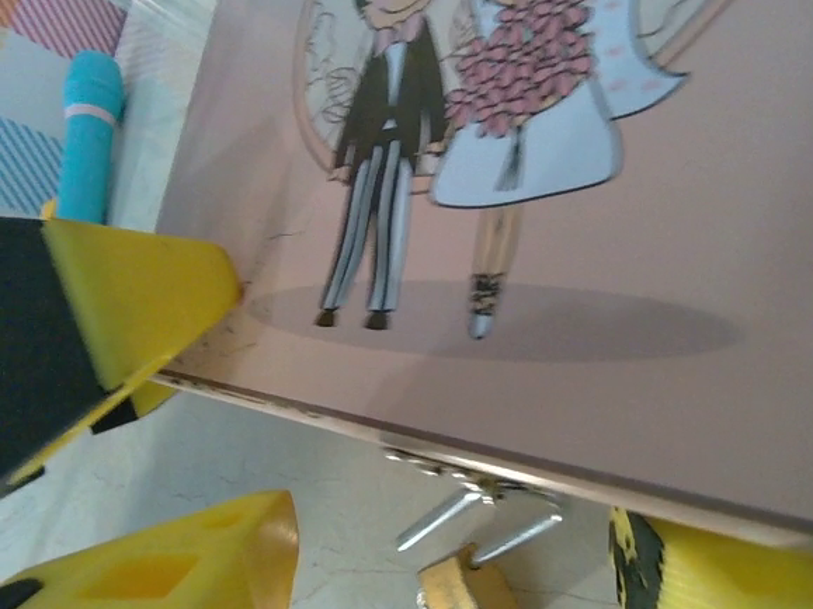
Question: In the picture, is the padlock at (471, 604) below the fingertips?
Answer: yes

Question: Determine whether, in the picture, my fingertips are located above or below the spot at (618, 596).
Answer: above

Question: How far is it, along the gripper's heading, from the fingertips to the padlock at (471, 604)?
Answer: 3.0 cm

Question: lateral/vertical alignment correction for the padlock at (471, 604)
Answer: 0.6 cm right; 6.4 cm down

